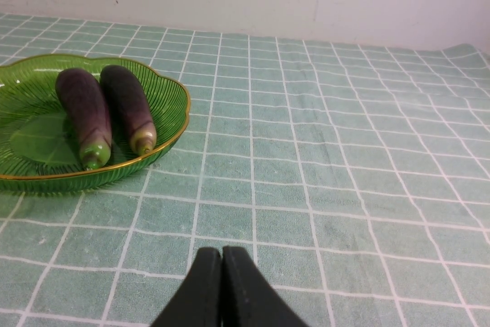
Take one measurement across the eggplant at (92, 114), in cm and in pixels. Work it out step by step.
True size ≈ 3.8 cm
Endpoints: (71, 122), (108, 109)
Size in pixels = sqrt((108 - 71)^2 + (122 - 109)^2) = 39 px
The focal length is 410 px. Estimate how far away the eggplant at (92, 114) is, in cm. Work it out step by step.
Distance from the camera = focal length * true size / size in pixels = 410 * 3.8 / 39 = 39.9 cm
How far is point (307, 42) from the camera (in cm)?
73.8
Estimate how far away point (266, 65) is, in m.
0.635
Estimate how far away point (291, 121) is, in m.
0.489
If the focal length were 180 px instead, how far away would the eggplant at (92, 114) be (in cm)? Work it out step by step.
Distance from the camera = focal length * true size / size in pixels = 180 * 3.8 / 39 = 17.5 cm
